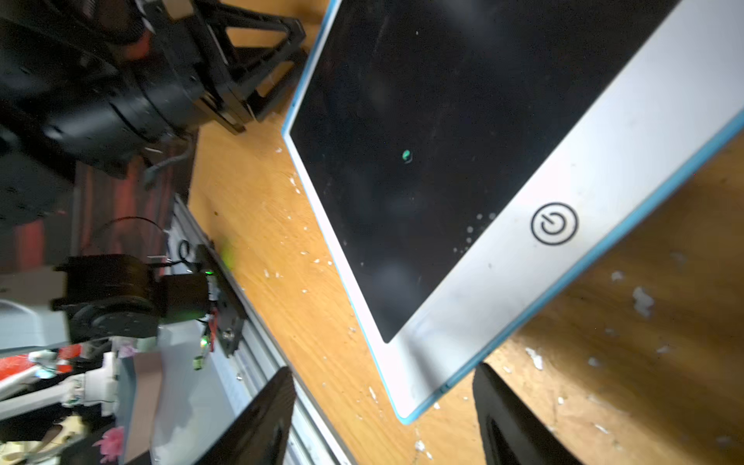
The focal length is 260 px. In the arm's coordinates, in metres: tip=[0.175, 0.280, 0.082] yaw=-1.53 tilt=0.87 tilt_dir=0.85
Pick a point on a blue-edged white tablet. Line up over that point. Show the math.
Blue-edged white tablet: at (492, 131)
Going straight down, the gripper lands at: (411, 360)
Error right in the picture ≈ 0.038 m
Error up in the picture ≈ 0.084 m
Picture right, in the arm's axes = (cos(yaw), sin(yaw)) = (cos(-1.53), sin(-1.53)) = (0.041, -0.999)
Picture up, in the arm's axes = (-sin(yaw), cos(yaw)) = (0.999, 0.041)
Move = error right × picture right + error up × picture up = 0.038 × (0.041, -0.999) + 0.084 × (0.999, 0.041) = (0.085, -0.035) m
Target = tip + move = (0.175, 0.280) + (0.085, -0.035) = (0.260, 0.245) m
Distance to move = √(0.085² + (-0.035)²) = 0.092 m
Lined up already (within 0.02 m)? 0.092 ≥ 0.02, so no
